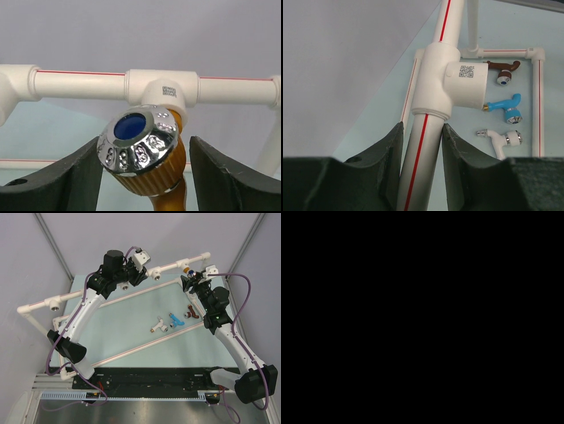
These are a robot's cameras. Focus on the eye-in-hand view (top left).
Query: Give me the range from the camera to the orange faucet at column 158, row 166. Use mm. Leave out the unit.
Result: 98
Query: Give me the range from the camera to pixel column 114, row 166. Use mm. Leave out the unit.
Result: 103
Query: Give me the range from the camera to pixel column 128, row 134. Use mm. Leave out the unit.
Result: 112
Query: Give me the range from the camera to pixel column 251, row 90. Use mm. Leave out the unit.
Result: 193
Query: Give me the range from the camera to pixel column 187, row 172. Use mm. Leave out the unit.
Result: 583
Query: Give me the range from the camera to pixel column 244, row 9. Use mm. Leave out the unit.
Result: 424
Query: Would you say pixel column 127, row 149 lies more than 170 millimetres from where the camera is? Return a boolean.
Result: false
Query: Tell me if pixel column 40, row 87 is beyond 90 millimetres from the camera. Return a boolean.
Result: true
